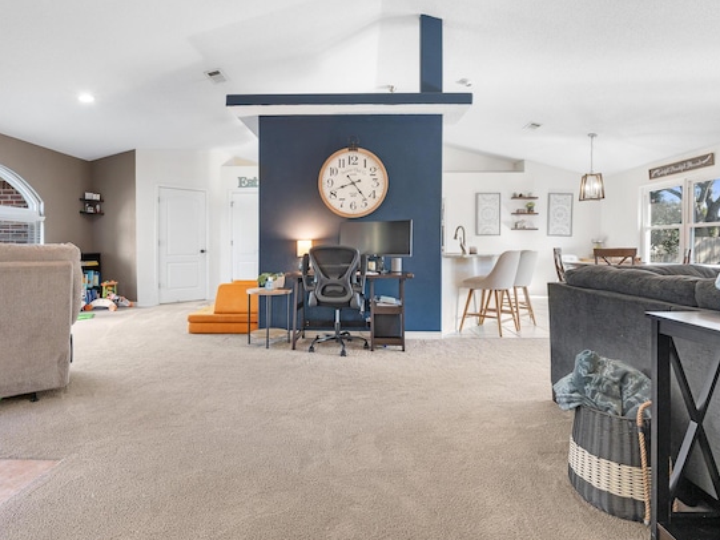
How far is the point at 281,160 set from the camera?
460 centimetres

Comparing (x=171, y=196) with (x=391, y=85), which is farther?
(x=171, y=196)

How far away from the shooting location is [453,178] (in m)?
8.24

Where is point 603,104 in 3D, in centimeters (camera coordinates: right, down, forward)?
(278, -189, 505)

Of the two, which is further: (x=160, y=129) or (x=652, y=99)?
(x=160, y=129)

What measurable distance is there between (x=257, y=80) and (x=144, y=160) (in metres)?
3.01

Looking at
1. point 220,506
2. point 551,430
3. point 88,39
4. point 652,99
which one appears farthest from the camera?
point 652,99

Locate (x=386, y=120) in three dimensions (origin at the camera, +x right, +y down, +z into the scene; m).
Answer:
(0.27, -1.55, 4.54)

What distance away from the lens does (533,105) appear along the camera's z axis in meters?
5.49

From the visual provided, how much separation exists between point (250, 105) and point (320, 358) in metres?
2.55

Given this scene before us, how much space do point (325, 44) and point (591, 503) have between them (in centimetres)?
434

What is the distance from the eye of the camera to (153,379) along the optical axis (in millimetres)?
3008

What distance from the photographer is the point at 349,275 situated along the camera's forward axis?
372 centimetres

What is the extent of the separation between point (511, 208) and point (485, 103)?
9.78 feet

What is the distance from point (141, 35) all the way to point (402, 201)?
2820mm

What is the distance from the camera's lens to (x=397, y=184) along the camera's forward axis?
14.9ft

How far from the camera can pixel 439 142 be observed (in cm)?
450

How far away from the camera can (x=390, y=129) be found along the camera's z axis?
4536mm

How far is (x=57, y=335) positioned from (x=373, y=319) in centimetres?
242

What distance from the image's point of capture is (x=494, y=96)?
541 centimetres

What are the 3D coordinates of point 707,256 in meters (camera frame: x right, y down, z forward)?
(4.52, -0.18, 5.80)

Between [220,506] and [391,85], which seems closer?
[220,506]

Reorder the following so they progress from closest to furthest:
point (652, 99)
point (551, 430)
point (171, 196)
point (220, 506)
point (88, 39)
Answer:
point (220, 506), point (551, 430), point (88, 39), point (652, 99), point (171, 196)
